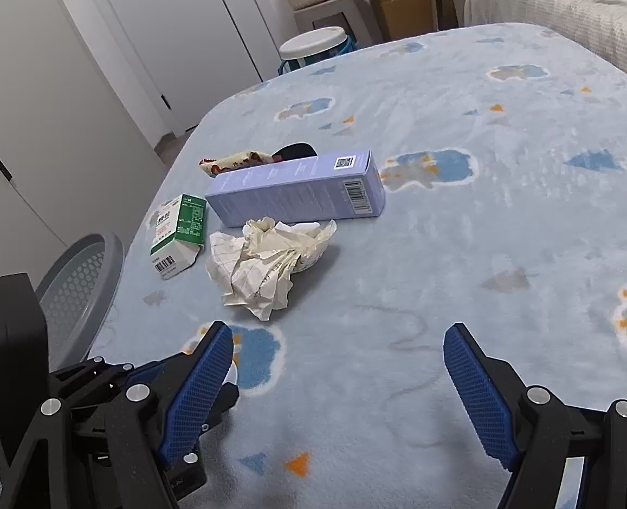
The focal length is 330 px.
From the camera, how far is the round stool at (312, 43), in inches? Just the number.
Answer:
39.8
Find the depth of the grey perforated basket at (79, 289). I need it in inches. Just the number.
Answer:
18.7
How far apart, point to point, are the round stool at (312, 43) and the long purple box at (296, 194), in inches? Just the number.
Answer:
40.6
